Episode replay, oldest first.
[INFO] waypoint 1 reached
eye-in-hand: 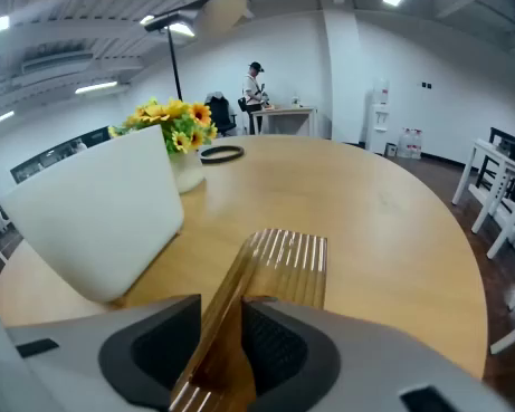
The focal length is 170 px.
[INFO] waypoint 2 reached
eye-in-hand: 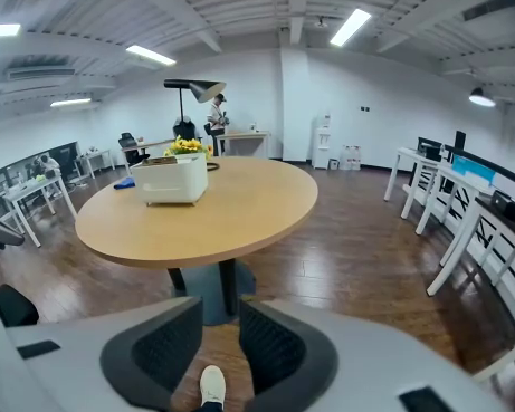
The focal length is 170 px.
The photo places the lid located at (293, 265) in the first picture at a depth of 14.4 cm.
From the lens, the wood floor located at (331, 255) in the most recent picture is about 126.9 cm away.
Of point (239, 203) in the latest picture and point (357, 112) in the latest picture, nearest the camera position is point (239, 203) in the latest picture.
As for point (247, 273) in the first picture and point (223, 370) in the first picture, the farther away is point (247, 273) in the first picture.
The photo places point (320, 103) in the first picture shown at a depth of 279.4 cm.
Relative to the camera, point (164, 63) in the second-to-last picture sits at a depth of 298.6 cm.
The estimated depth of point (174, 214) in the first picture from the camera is 15.8 cm.
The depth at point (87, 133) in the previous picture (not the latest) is 312.3 cm.
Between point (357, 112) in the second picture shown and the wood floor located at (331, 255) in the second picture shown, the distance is 324.2 cm.
